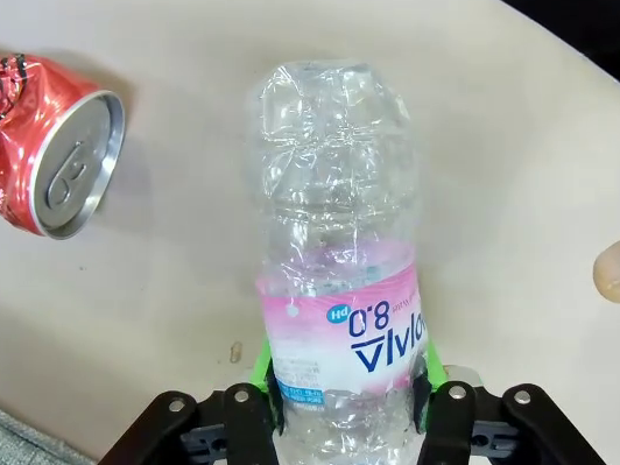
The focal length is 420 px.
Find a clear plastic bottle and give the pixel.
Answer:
[340,235]

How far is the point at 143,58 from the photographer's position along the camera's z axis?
13.8 cm

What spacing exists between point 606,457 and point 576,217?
0.164 m

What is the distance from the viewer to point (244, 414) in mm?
101

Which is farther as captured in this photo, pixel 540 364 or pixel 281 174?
pixel 540 364

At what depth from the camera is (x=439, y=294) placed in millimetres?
159

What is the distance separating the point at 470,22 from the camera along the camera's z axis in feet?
0.443

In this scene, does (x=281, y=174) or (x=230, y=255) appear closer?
(x=281, y=174)

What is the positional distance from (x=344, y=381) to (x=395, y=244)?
0.137 feet

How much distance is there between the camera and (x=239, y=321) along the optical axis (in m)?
0.161

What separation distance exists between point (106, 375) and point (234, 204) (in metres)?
0.100

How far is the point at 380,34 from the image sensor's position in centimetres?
13.7

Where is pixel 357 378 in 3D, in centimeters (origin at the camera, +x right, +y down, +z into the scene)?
(1.3, 4.2, 11.6)

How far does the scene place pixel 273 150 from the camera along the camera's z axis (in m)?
0.116

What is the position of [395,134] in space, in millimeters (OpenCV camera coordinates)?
(24, -28, 116)

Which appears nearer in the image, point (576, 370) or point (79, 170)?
point (79, 170)

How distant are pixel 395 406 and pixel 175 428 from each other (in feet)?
0.220

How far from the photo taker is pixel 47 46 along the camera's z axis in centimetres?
13.6
